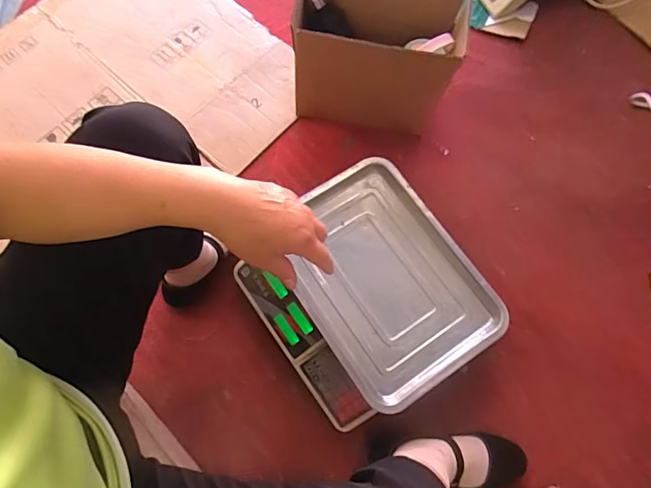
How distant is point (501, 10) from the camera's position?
1.00 meters

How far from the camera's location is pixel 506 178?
913mm

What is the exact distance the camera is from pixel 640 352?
81.1cm

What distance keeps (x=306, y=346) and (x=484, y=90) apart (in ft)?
2.16

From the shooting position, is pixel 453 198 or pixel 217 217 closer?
pixel 217 217

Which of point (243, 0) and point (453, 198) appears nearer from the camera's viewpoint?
point (453, 198)

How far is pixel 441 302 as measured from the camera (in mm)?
707

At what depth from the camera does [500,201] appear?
35.05 inches

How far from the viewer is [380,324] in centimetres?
69.0

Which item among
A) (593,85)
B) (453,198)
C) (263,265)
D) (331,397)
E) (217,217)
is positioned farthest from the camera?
(593,85)

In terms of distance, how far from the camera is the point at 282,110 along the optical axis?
2.989ft

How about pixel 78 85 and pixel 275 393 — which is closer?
pixel 275 393

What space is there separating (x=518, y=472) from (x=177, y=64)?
100.1 cm

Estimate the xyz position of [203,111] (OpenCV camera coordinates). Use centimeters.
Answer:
(-25.5, -27.5, 90.4)

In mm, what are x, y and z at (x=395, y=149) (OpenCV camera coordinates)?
(138, -190, 897)

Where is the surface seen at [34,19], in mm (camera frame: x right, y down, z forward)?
(-666, -512, 967)

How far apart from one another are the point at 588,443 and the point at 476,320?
28.8cm

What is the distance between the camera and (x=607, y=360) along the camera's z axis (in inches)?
31.55

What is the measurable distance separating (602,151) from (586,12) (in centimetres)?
34.9

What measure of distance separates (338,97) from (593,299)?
0.59 metres

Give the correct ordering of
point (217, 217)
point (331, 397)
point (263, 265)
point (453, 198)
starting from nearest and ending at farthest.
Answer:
point (217, 217) < point (263, 265) < point (331, 397) < point (453, 198)

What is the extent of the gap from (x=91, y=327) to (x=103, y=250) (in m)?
0.09

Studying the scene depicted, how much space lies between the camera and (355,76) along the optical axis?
0.76 m
